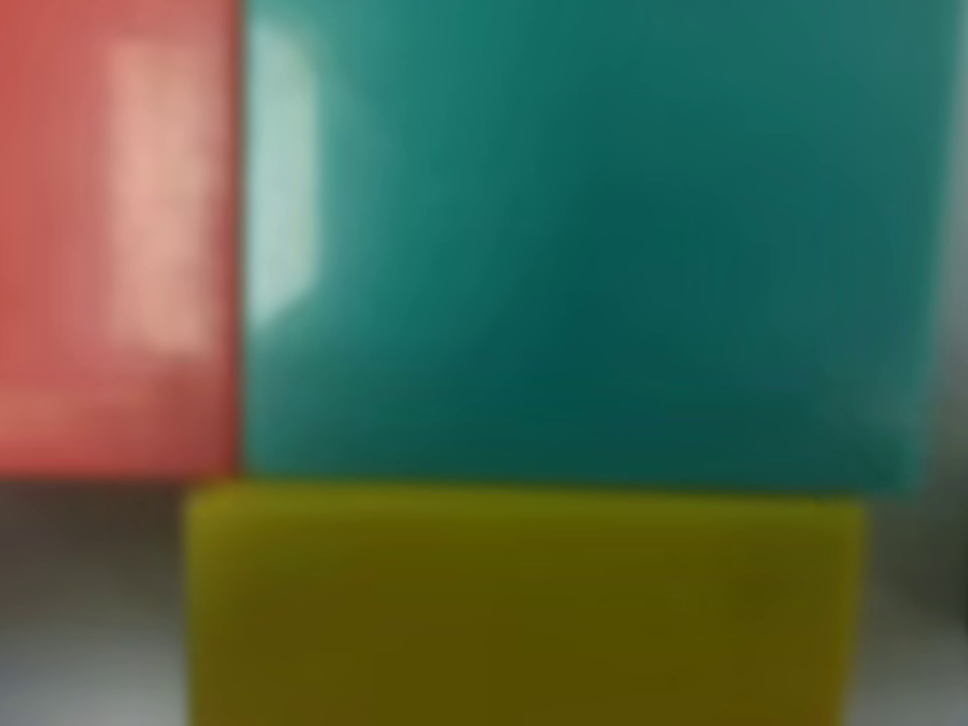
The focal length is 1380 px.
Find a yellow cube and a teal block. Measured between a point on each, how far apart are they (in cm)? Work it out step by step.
Yellow cube: pixel (352, 606), depth ≈ 9.2 cm
Teal block: pixel (604, 73), depth ≈ 8.5 cm
Gap in the image plane ≈ 3.8 cm
Depth gap = 9.2 − 8.5 = 0.7 cm
Straight-line distance = √(gap in the image plane² + depth gap²) = √(3.8² + 0.7²) = 3.9 cm
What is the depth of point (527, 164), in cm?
8.7
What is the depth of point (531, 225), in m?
0.09
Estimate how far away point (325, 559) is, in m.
0.09
